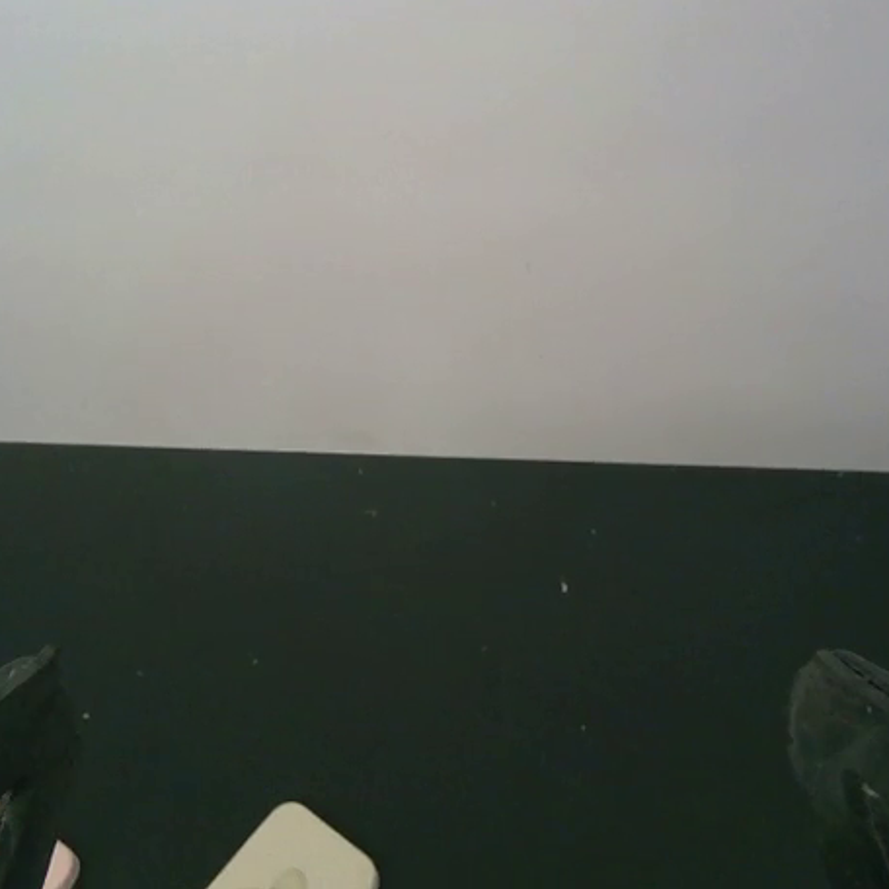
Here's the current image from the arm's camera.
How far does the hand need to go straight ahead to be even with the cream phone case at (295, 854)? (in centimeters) Estimated 20.1cm.
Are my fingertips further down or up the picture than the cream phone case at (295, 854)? In the picture, the fingertips appear further up.
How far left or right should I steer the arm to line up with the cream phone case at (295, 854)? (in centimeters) For the cream phone case at (295, 854): 7.1cm left.
